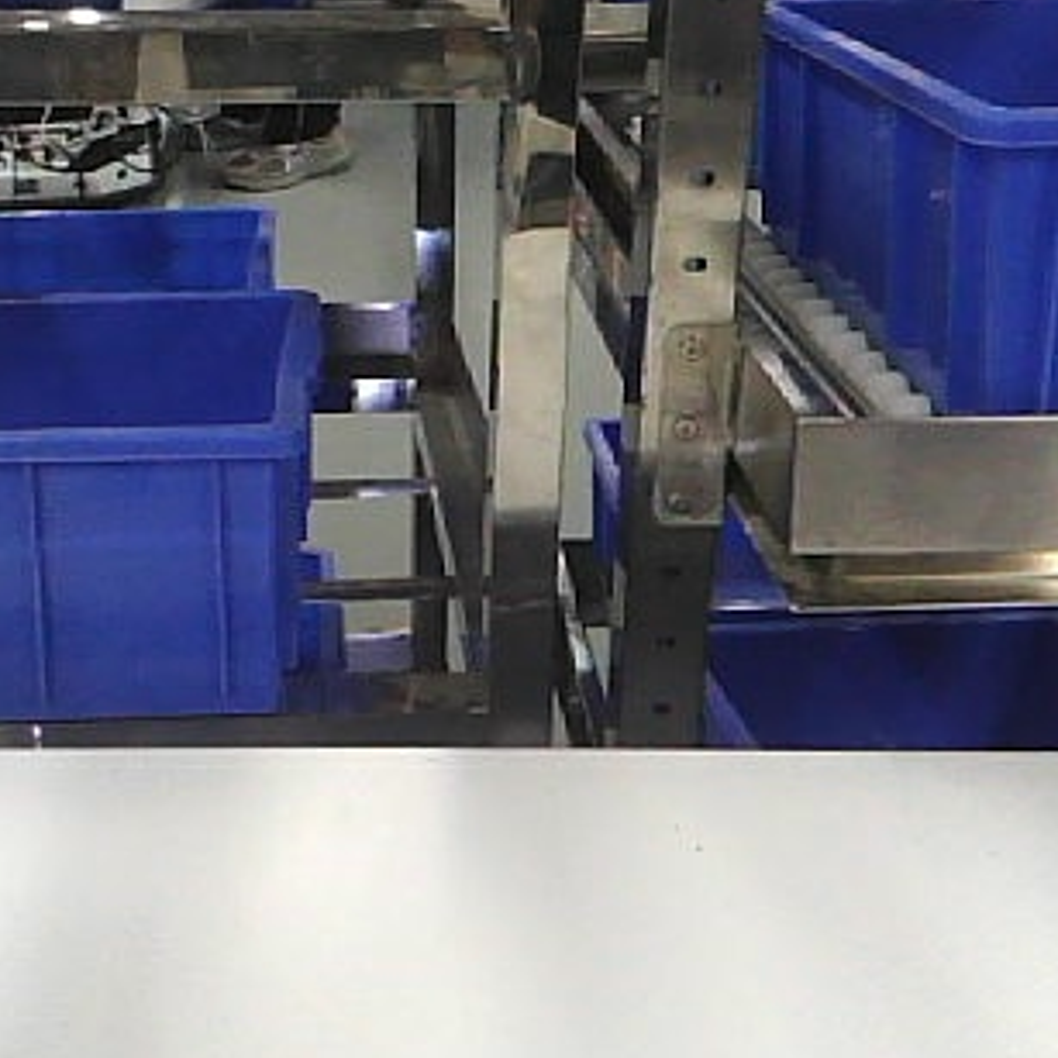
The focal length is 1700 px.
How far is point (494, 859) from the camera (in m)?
0.791
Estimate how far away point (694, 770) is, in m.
0.848
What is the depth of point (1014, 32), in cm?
121.6
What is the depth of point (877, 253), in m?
0.983
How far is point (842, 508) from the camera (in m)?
0.817
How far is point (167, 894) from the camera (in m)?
0.774
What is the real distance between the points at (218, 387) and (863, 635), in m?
0.599
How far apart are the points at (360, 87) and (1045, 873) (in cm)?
49.4
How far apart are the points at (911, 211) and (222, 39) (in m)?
0.376
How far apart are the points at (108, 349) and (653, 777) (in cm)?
56.1
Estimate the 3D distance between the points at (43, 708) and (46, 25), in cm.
38.5
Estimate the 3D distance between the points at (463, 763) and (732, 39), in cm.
38.8
